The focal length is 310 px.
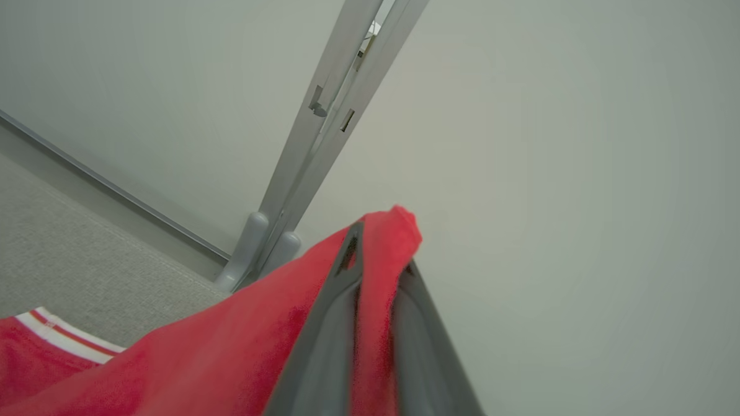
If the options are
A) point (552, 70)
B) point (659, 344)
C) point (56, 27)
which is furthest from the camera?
point (659, 344)

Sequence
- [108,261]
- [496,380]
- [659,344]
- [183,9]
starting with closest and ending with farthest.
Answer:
1. [108,261]
2. [183,9]
3. [659,344]
4. [496,380]

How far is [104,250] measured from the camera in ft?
0.893

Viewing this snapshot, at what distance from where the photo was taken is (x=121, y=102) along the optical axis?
492 mm

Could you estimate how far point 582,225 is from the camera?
1.451 feet

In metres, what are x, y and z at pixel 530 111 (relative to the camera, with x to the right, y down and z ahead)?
(0.197, -0.119, 0.379)

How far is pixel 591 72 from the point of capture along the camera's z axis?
0.344 meters

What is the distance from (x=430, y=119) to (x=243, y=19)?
277mm

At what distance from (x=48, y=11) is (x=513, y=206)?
2.544 feet

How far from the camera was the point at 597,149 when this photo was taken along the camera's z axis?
386 millimetres

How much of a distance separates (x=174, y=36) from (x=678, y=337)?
92.5 centimetres

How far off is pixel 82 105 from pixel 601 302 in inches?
37.57

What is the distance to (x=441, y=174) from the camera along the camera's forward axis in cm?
44.5

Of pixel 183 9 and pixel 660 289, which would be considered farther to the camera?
pixel 660 289

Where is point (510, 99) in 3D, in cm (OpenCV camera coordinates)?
(17.2, -13.3, 37.7)

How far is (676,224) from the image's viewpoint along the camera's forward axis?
0.411 metres

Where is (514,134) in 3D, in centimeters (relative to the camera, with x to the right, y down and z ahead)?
(18.6, -9.4, 39.7)

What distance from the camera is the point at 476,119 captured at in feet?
1.303

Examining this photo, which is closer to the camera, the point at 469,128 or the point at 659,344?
the point at 469,128

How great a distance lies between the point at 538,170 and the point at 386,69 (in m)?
0.241

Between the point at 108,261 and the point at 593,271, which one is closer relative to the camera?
the point at 108,261

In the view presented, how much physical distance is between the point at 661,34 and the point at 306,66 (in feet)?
1.336

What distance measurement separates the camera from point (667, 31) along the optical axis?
31.8 cm
